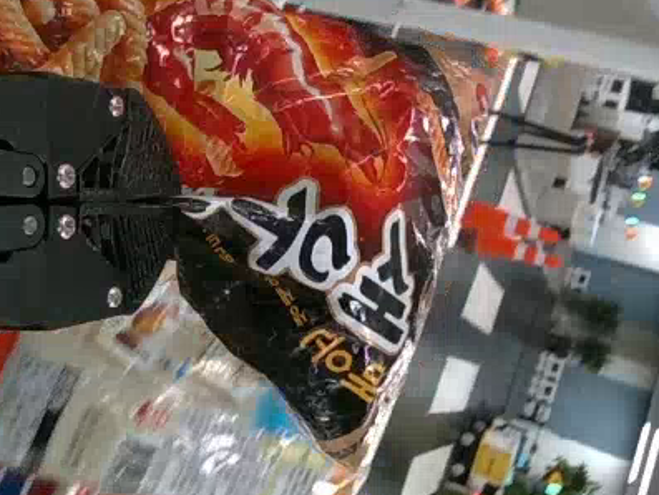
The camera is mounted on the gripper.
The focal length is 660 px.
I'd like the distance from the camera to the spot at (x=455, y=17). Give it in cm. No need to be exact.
41 centimeters
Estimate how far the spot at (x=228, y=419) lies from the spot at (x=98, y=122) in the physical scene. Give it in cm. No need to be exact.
24 centimeters
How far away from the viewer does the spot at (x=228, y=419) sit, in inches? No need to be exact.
14 inches
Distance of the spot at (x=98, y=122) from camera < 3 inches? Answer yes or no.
no
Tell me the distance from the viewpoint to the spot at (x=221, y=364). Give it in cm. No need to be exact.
35 centimeters
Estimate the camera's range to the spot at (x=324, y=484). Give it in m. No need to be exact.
0.37 meters
